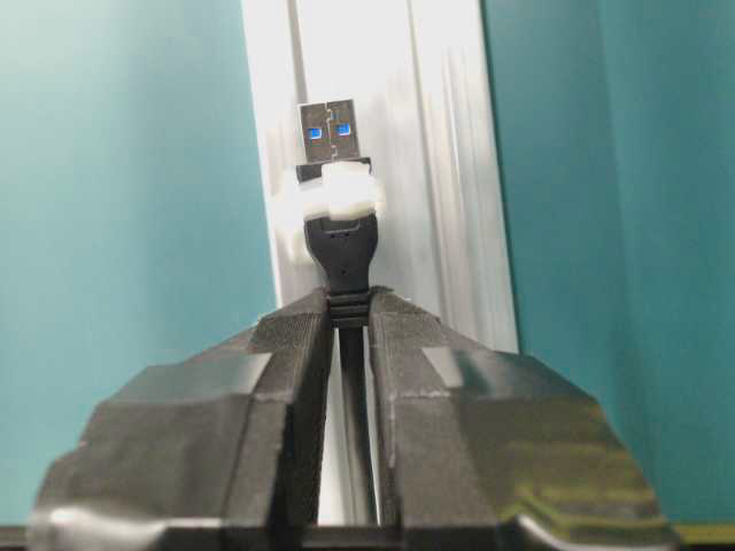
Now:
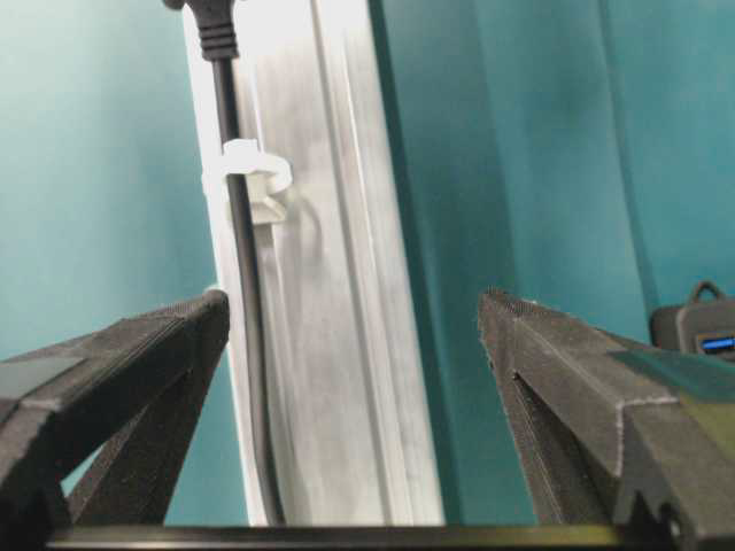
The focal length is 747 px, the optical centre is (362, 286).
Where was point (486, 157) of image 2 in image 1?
[603, 175]
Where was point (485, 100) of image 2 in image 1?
[605, 103]
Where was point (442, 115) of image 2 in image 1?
[552, 121]
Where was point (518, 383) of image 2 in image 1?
on the gripper
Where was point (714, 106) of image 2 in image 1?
out of view
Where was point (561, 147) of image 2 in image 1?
[694, 164]
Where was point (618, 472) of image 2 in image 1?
on the gripper
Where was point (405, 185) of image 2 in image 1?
[504, 208]
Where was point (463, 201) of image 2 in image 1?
[573, 229]
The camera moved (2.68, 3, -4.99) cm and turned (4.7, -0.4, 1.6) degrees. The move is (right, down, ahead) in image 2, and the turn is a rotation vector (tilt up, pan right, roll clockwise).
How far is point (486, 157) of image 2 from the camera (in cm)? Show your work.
In image 1: (603, 175)
Lens distortion: small
With the camera's turn undone = (603, 175) rotated by (-4.7, 0.4, -1.6) degrees = (604, 230)
Disparity in x = 604 - 486 = 118 px
Pixels from centre = 604 - 362 = 242 px
Depth = (focal length * move right - pixels from centre * move ahead) / disparity = (747 * 2.68 - 242 * (-4.99)) / 118 = (2001.96 - (-1207.58)) / 118 = 3209.54 / 118 = 27.2 cm
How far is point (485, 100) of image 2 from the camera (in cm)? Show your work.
In image 1: (605, 103)
Lens distortion: small
With the camera's turn undone = (605, 103) rotated by (-4.7, 0.4, -1.6) degrees = (602, 160)
Disparity in x = 602 - 485 = 117 px
Pixels from centre = 602 - 362 = 240 px
Depth = (focal length * move right - pixels from centre * move ahead) / disparity = (747 * 2.68 - 240 * (-4.99)) / 117 = (2001.96 - (-1197.6)) / 117 = 3199.56 / 117 = 27.3 cm
